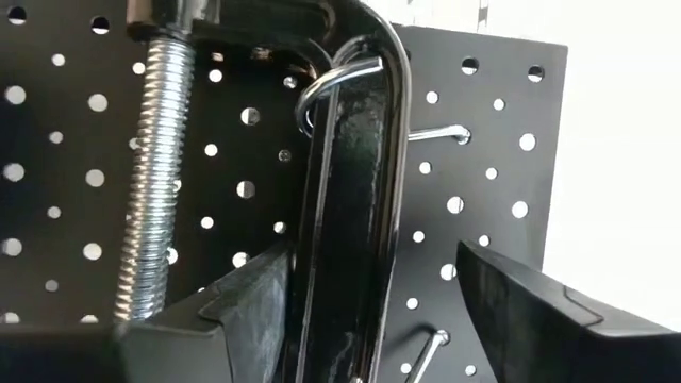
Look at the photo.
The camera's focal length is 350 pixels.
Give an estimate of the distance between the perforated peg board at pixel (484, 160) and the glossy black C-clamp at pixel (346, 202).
about 6.1 cm
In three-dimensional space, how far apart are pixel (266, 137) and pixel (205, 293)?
about 6.6 cm
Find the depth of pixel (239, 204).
about 12.3 cm
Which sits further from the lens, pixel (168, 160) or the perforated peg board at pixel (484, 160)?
the perforated peg board at pixel (484, 160)
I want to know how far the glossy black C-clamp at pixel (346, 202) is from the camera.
about 10.1 cm
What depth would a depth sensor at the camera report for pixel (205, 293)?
about 6.9 cm
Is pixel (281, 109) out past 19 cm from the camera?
no
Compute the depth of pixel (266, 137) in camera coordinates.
about 12.2 cm
